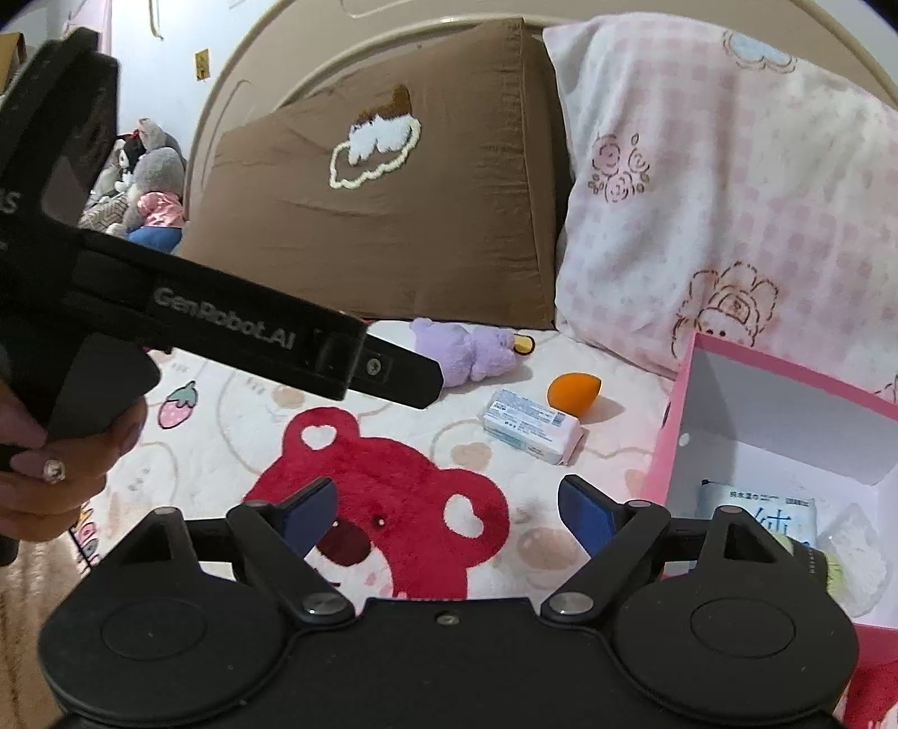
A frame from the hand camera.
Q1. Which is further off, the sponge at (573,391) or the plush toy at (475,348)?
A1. The plush toy is the farther one.

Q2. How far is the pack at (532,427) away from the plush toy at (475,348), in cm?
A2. It's about 10.2 cm.

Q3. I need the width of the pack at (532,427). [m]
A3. About 0.044 m.

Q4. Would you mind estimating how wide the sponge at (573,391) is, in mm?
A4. My estimate is 42 mm.

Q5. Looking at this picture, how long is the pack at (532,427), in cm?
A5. Roughly 8.4 cm at its longest.

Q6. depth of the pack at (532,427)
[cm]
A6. It's 34.9 cm away.

